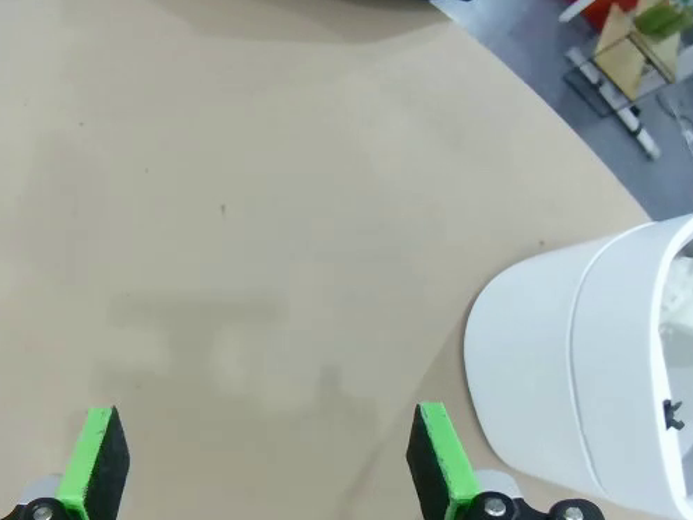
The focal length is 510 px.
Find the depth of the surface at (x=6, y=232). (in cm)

It's roughly 21.5 cm from the lens.

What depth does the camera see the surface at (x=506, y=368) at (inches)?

Somewhere near 9.9 in.

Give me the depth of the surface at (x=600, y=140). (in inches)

62.4 in, roughly.

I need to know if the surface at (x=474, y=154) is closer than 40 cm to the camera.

yes

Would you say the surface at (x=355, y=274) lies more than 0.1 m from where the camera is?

yes

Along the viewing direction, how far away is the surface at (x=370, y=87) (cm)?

About 29.0 cm.

